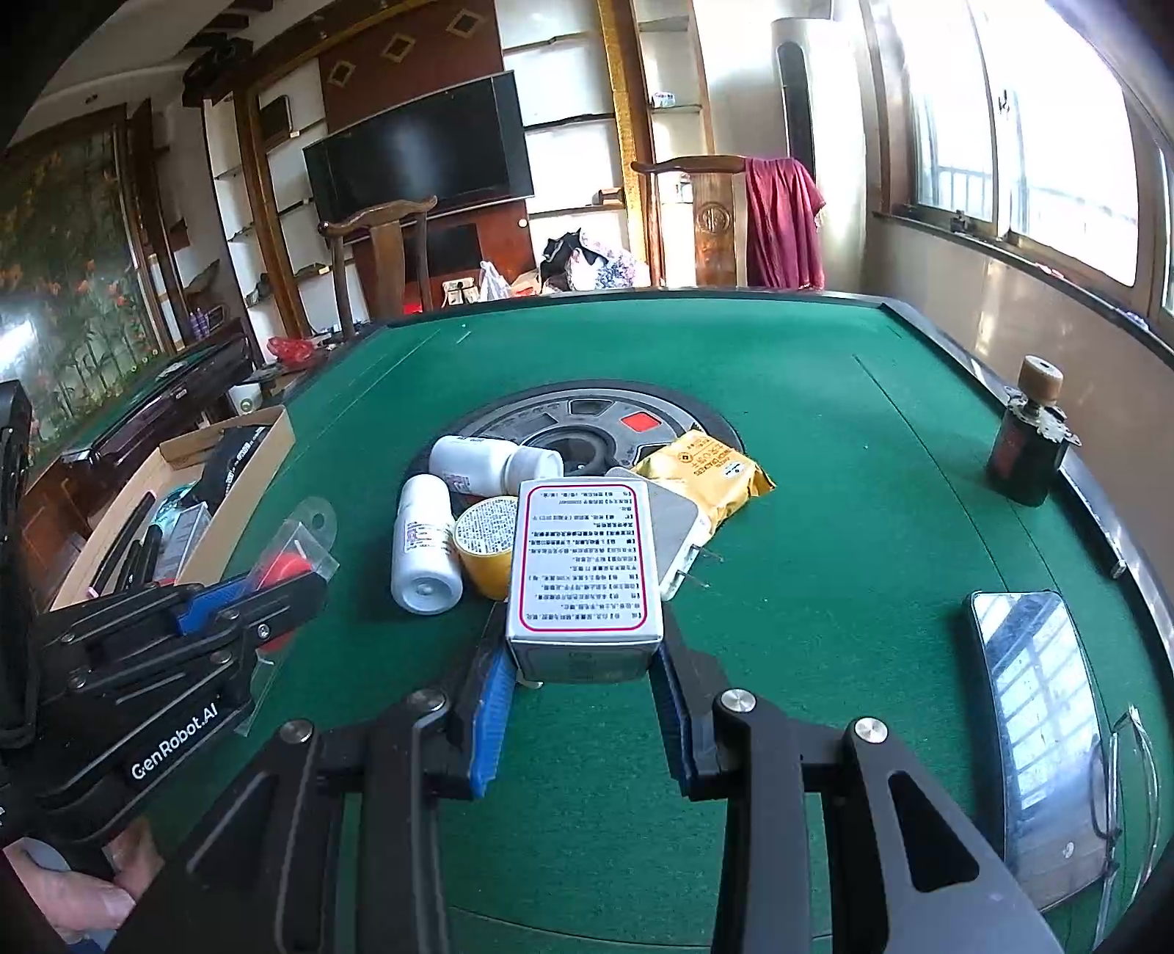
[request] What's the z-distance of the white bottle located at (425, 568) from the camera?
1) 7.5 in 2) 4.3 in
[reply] 1
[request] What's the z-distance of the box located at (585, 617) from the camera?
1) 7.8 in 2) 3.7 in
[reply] 2
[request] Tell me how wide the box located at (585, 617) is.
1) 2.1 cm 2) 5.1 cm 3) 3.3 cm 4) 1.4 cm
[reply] 3
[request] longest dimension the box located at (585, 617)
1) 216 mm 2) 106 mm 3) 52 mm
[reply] 3
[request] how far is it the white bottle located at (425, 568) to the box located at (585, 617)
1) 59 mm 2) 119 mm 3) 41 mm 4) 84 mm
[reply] 2
